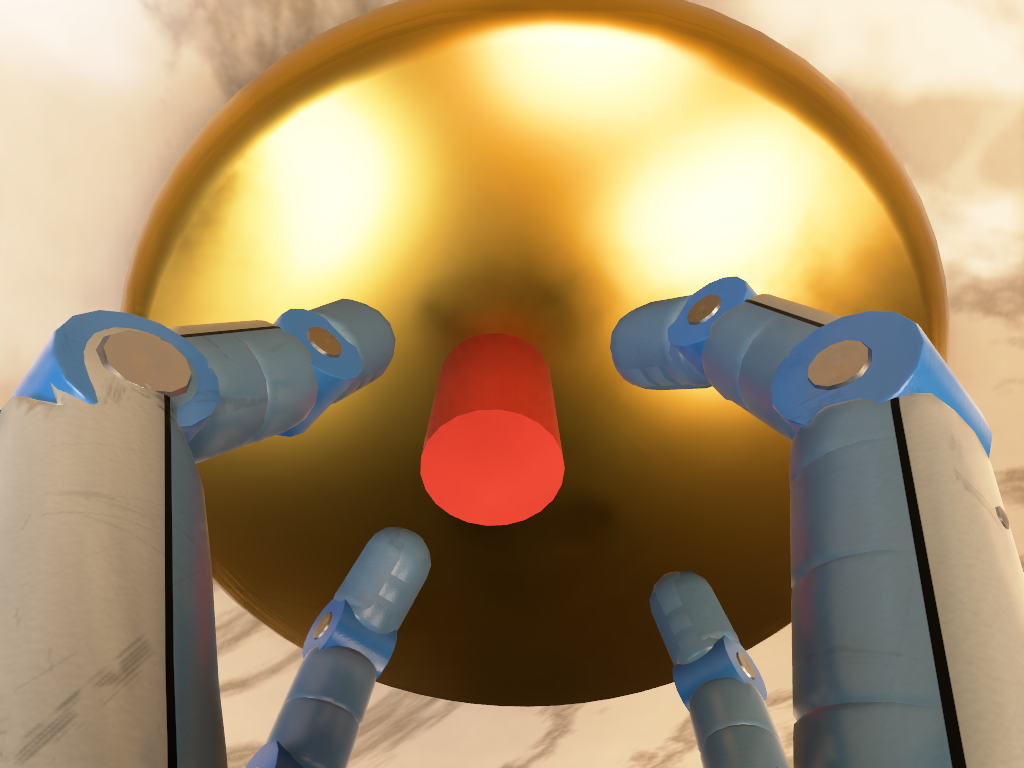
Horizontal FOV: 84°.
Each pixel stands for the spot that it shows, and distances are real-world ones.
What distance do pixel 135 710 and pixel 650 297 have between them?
0.438 ft

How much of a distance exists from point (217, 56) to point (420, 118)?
6.1 cm

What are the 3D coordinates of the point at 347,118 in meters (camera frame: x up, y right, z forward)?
(0.060, -0.037, 0.128)

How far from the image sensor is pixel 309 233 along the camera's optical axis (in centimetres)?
14.0

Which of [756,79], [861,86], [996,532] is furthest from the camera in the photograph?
[861,86]

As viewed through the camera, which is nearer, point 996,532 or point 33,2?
point 996,532

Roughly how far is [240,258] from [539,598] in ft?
0.48

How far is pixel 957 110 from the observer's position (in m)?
0.15

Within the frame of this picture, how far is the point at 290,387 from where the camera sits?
8.5 cm

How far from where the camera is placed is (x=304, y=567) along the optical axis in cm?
19.4

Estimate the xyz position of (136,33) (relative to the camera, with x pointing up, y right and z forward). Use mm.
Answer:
(88, -94, 142)

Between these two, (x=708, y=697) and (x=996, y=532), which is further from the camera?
(x=708, y=697)

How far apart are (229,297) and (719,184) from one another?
0.13 m

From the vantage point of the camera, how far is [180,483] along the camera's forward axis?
0.188 ft

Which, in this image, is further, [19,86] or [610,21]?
[19,86]

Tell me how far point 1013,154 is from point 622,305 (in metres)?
0.12

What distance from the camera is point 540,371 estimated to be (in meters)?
0.14

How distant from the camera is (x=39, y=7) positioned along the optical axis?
0.455 ft

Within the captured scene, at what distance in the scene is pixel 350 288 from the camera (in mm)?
147

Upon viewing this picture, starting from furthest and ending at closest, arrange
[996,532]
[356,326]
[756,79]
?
[756,79] → [356,326] → [996,532]

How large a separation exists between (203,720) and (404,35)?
0.13 m

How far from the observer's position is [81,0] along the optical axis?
13.8 centimetres

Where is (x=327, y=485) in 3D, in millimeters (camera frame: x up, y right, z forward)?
(-32, -58, 177)
